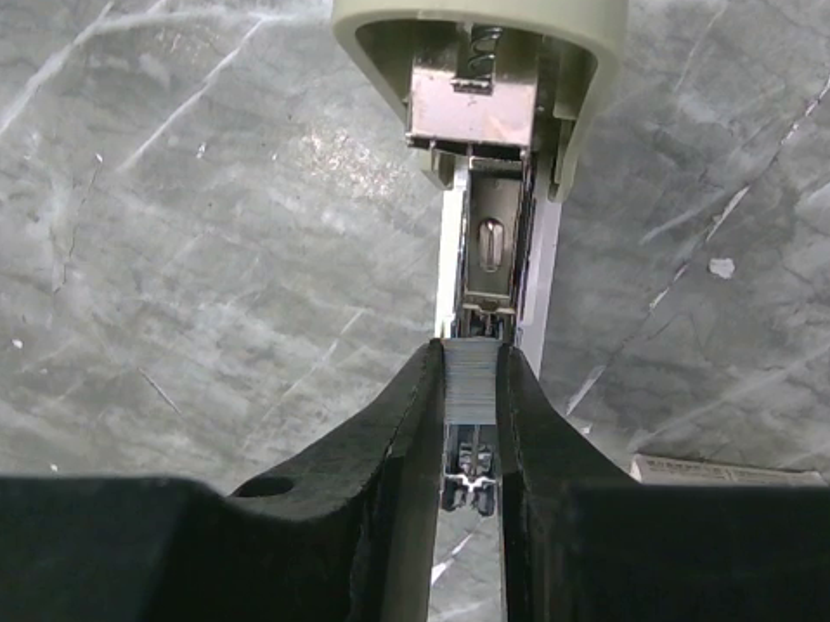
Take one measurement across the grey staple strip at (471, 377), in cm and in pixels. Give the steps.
Physical size ≈ 1.9 cm
Edges: (471, 338), (471, 423)
Size in the image = 423 − 338 = 85 px
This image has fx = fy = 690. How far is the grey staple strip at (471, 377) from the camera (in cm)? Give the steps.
Depth = focal length × physical size / size in the image = 690 × 1.9 / 85 = 15.4 cm
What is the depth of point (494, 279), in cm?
14.6
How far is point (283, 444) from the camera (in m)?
0.211
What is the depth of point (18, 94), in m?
0.181
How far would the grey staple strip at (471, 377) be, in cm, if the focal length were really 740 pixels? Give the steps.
Depth = focal length × physical size / size in the image = 740 × 1.9 / 85 = 16.5 cm
